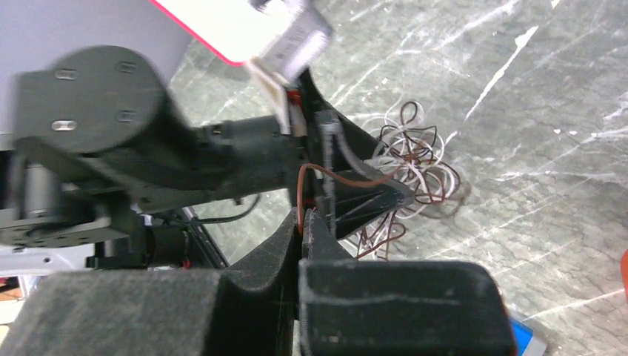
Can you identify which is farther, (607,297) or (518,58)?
(518,58)

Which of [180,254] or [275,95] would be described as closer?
[275,95]

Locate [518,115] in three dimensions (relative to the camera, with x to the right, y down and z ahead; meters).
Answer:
(0.179, -0.055, 0.286)

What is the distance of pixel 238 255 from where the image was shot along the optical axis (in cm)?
45.4

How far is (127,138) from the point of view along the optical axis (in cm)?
14.1

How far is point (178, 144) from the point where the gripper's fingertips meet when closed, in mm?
84

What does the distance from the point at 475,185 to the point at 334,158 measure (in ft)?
0.55

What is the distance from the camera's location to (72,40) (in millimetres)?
505

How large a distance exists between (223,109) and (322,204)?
0.37m

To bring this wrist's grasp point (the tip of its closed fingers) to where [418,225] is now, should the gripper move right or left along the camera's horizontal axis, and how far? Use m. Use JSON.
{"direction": "right", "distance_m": 0.104}

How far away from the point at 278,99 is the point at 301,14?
0.156 feet

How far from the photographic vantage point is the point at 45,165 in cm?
15.7

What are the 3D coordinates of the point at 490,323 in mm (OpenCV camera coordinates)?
(16, 14, 30)

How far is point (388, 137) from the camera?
35.3 centimetres

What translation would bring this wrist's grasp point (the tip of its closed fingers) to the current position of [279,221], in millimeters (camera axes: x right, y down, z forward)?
(-47, 40, 272)

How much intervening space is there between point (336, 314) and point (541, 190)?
11.91 inches

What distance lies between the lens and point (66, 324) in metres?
0.03

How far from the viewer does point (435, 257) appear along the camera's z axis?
1.010 ft

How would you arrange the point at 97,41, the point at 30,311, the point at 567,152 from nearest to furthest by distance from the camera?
the point at 30,311, the point at 567,152, the point at 97,41

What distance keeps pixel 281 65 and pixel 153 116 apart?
0.234 ft

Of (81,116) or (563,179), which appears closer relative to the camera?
(81,116)

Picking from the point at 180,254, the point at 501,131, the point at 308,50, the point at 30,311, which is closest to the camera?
the point at 30,311

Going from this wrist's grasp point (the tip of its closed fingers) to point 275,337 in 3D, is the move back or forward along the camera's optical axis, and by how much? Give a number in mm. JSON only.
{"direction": "back", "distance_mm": 92}

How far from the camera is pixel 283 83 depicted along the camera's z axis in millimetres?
184

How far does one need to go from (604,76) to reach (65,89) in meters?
0.37

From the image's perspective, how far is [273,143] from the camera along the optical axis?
0.22 m

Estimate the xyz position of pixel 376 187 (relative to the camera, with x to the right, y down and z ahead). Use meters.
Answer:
(0.042, 0.008, 0.240)
